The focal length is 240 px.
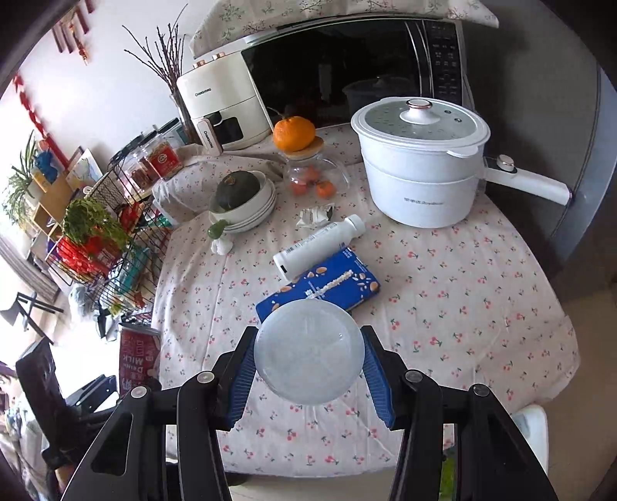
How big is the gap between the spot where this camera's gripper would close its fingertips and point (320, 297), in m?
0.220

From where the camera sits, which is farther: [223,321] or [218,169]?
[218,169]

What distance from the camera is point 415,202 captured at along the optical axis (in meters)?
0.337

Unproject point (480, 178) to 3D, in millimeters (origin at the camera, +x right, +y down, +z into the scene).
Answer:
(287, -157, 303)

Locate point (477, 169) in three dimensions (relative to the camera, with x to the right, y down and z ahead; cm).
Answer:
(26.1, -15.8, 27.6)

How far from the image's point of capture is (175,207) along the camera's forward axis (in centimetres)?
68.4

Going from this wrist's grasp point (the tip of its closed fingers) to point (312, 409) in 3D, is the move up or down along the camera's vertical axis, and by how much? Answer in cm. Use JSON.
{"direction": "down", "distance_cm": 15.0}

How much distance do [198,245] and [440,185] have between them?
53.1 cm

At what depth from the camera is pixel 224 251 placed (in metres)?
0.486

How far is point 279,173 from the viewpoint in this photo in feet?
1.927

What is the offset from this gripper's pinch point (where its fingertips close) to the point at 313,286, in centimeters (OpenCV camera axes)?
(0.4, -1.2, 23.3)

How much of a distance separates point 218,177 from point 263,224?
23.6 cm

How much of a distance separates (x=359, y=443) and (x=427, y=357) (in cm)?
14.5

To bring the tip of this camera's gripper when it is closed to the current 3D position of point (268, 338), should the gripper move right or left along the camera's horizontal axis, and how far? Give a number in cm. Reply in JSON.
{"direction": "left", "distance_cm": 2.0}

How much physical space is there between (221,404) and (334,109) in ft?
1.759

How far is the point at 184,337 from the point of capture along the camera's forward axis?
0.396 m

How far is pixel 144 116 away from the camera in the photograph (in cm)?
66.0

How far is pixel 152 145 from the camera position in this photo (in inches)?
21.59

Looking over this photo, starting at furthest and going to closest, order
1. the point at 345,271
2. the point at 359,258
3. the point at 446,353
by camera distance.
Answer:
the point at 359,258 → the point at 345,271 → the point at 446,353

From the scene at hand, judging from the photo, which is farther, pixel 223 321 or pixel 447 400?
pixel 223 321

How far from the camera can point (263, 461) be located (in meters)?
0.248

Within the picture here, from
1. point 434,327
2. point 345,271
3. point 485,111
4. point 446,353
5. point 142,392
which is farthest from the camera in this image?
point 485,111

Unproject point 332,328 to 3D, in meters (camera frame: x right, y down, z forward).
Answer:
(0.009, 0.025, 0.099)

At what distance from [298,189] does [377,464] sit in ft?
1.720

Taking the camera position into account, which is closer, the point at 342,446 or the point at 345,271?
the point at 342,446

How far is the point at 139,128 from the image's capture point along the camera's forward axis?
705mm

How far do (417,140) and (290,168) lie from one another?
10.89 inches
